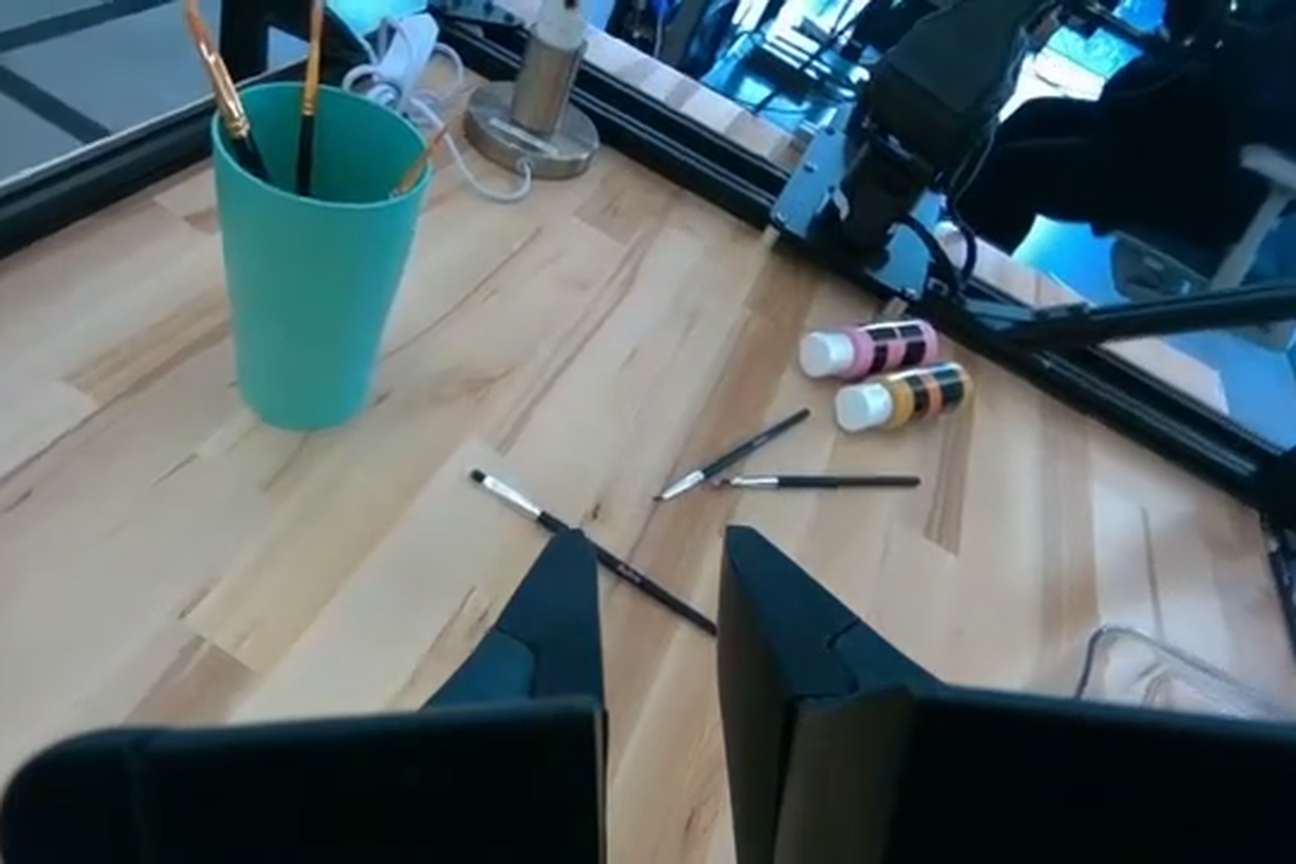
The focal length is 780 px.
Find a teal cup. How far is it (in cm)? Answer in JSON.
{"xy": [315, 250], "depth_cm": 27.3}
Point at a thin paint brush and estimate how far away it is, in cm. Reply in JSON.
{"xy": [306, 140], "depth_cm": 29.5}
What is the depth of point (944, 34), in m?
0.486
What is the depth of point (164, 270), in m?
0.391
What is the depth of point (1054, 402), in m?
0.578
